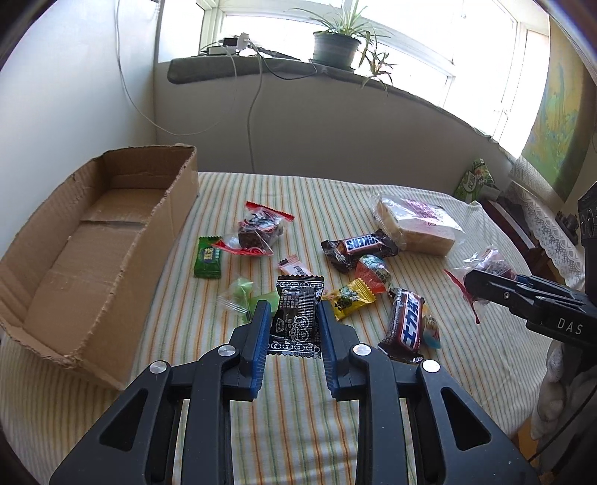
Which of these two is further from the camera: the black snack packet seen at (296, 319), the yellow candy seen at (349, 298)?
the yellow candy
The pale green sweet seen at (242, 295) — depth, in m?
approx. 0.172 m
The pink sachet seen at (293, 265) is how far from the brown chocolate bar seen at (407, 324), in m?
approx. 0.113 m
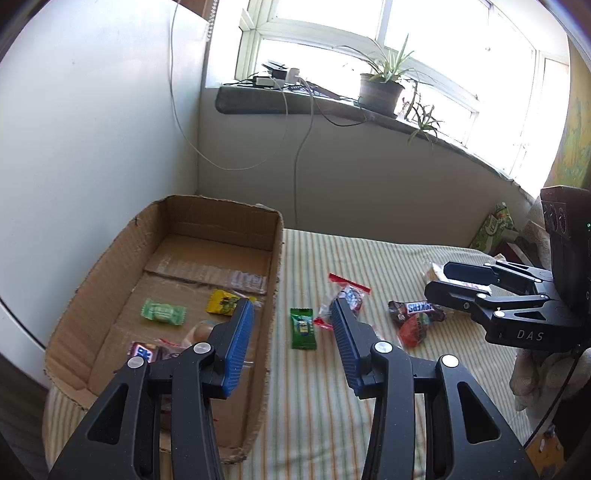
Which of these two is further from the camera: the green packet seen at (303, 329), the potted plant seen at (381, 91)?
the potted plant
The yellow packet seen at (224, 301) — depth, in m?
approx. 0.221 m
The light green candy seen at (162, 312) is how far from the potted plant seen at (381, 91), in m?
approx. 0.708 m
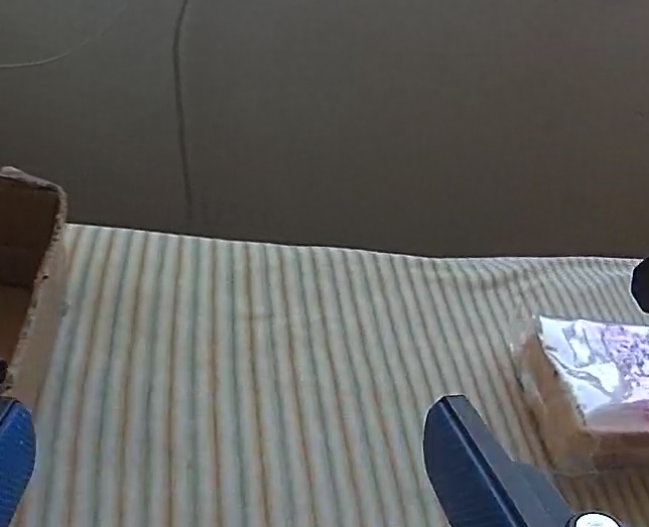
Which of these two is further from the camera: the striped tablecloth seen at (242, 377), the open cardboard box seen at (41, 276)?
the striped tablecloth
The wrapped sandwich seen at (616, 392) — depth, in m?
approx. 0.267 m
The wrapped sandwich seen at (616, 392) is how far from the point at (601, 238), in m?
approx. 0.695 m
